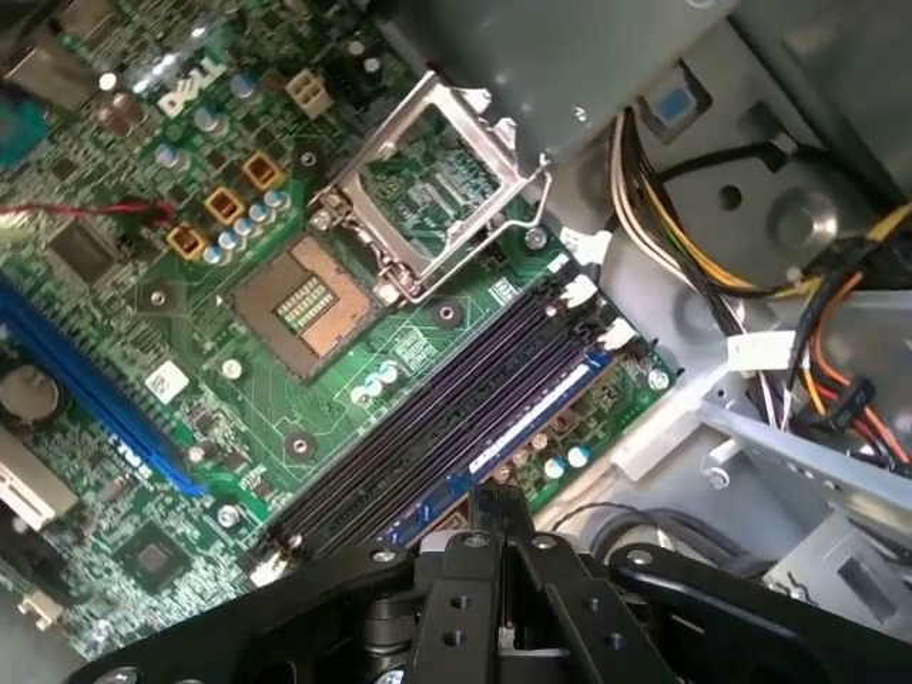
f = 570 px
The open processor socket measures 3.9 cm across.
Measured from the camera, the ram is 18.7 cm away.
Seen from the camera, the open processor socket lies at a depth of 20.6 cm.
